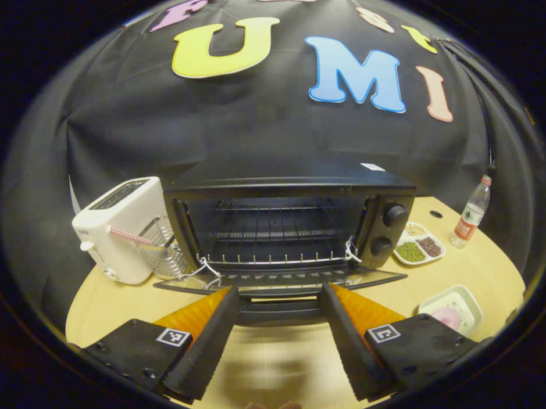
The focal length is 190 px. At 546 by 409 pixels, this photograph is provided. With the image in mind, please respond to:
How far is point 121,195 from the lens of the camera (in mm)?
291

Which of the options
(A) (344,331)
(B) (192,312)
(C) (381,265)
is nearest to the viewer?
(A) (344,331)

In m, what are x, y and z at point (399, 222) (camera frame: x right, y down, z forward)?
(0.182, 0.029, 0.223)

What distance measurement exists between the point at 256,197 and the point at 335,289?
13.6 cm

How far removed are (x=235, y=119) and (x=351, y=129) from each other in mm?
337

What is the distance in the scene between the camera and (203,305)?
10.5cm

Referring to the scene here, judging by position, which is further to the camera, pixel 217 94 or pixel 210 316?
pixel 217 94

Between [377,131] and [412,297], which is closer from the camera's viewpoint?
[412,297]

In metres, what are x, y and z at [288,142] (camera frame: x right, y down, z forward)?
(0.042, -0.199, 0.493)

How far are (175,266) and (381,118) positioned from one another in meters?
0.704

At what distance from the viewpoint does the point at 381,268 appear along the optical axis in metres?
0.308

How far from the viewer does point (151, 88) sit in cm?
34.9

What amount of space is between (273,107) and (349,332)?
52.5 centimetres

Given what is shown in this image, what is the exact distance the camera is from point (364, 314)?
0.083 meters

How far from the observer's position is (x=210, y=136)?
46.2 cm

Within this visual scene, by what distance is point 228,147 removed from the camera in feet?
1.592

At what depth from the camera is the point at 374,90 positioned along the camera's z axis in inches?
16.17
